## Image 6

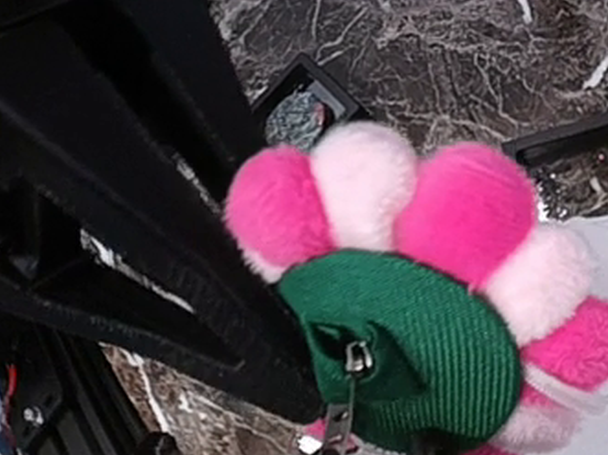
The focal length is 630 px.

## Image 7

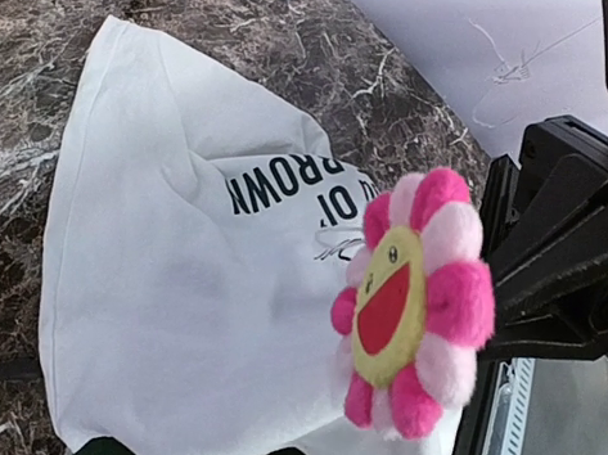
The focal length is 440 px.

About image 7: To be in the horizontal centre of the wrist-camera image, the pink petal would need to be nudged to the left.
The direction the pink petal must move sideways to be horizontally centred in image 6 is left.
